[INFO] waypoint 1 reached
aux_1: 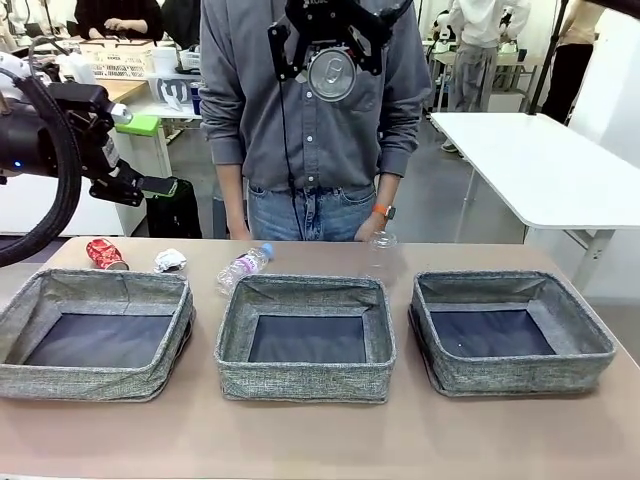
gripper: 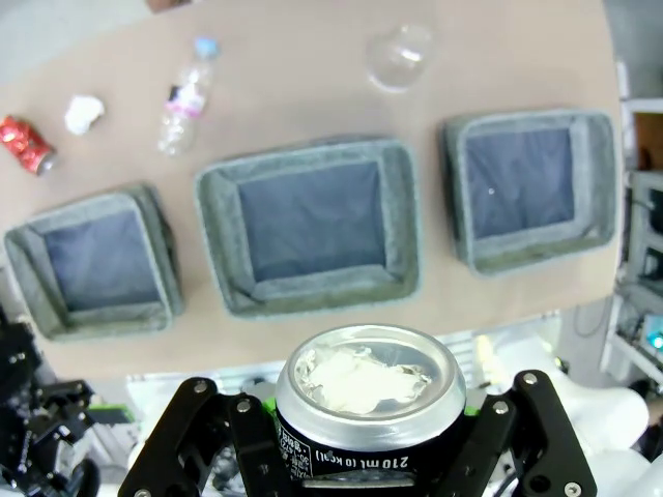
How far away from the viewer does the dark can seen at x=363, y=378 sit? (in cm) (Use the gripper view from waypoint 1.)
10.6 cm
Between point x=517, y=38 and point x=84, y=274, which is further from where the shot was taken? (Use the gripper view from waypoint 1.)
point x=84, y=274
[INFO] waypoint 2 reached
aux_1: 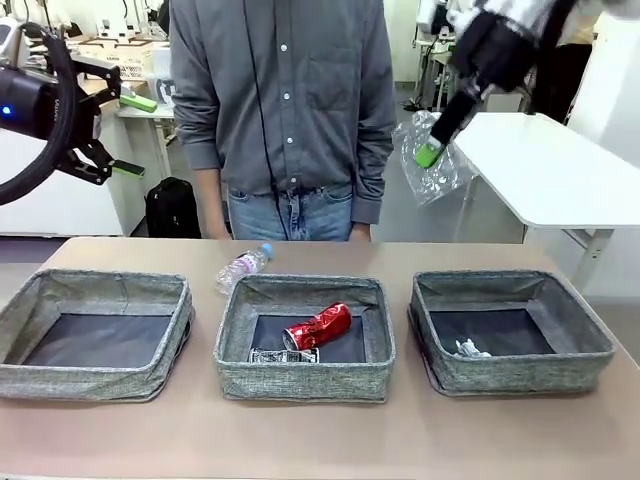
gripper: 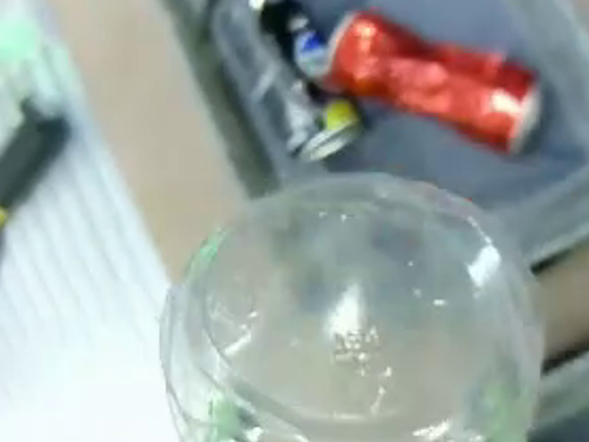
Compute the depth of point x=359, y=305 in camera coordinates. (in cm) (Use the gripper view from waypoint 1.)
52.3 cm
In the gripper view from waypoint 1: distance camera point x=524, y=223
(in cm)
57.1 cm
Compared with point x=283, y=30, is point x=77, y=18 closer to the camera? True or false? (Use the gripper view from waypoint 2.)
false
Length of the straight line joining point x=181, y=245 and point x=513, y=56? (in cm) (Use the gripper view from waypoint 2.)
27.4 cm
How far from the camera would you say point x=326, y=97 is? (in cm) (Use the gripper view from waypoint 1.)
50.9 cm
